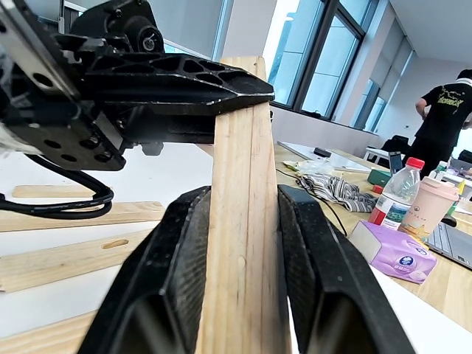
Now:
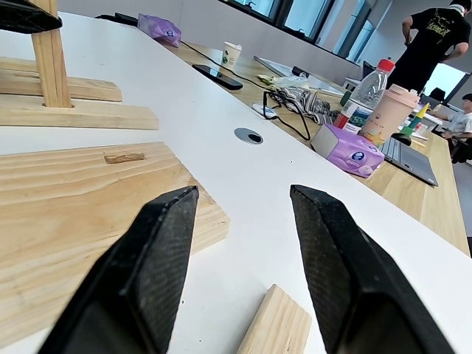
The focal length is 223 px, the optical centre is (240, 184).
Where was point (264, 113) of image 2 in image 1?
hidden
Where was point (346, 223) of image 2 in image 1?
on the gripper
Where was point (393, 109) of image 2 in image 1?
[432, 202]
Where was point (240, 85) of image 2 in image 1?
hidden
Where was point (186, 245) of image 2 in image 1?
on the gripper
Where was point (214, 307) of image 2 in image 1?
out of view
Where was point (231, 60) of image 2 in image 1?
hidden
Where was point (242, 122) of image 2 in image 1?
hidden
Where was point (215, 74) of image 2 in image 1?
hidden
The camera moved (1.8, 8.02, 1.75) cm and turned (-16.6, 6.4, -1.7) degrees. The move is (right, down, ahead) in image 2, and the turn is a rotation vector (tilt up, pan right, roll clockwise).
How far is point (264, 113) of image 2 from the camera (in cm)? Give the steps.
Same point in image 1: hidden, so can't triangulate
Estimated depth ~ 58.8 cm
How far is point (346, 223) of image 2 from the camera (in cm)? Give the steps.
Same point in image 1: it moves with the camera, so can't triangulate
Estimated depth ~ 6.5 cm
